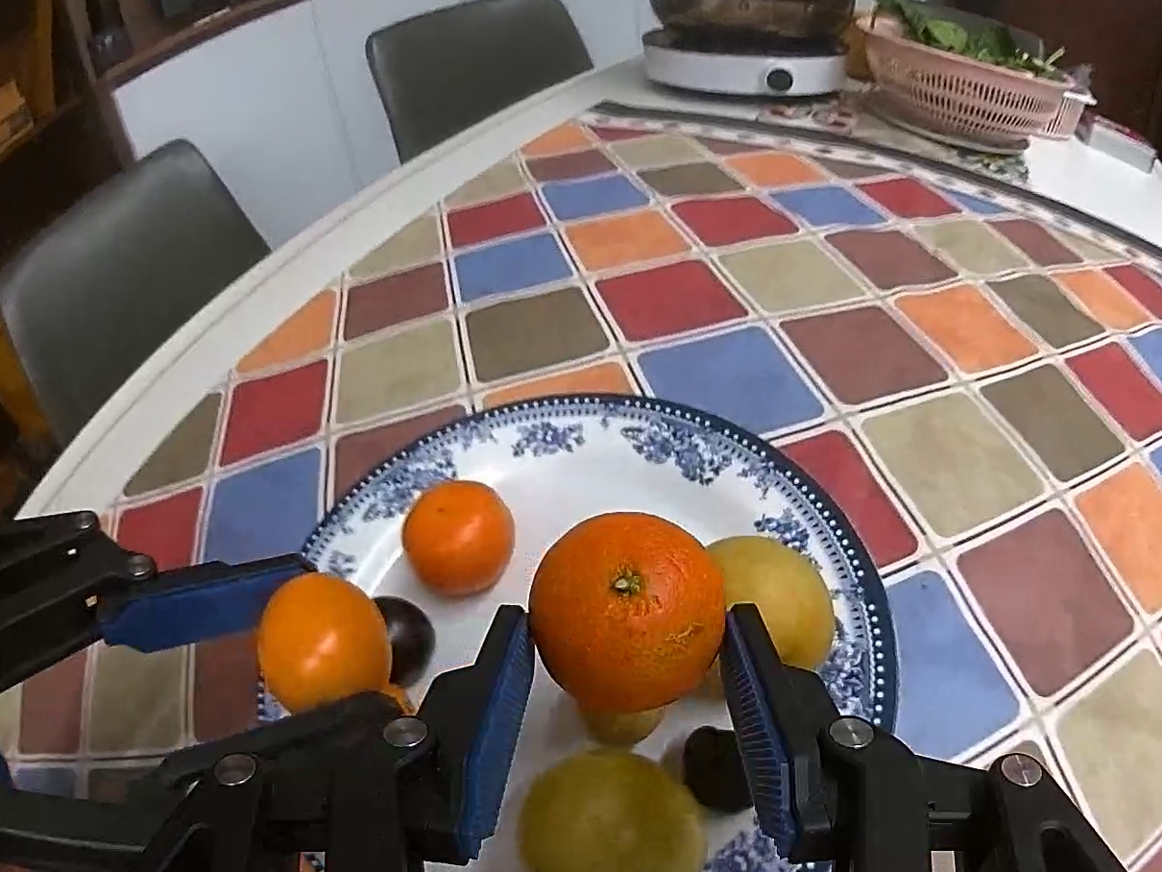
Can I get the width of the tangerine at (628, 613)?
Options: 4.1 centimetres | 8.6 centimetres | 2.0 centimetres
4.1 centimetres
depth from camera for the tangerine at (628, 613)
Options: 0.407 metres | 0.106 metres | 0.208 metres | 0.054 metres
0.106 metres
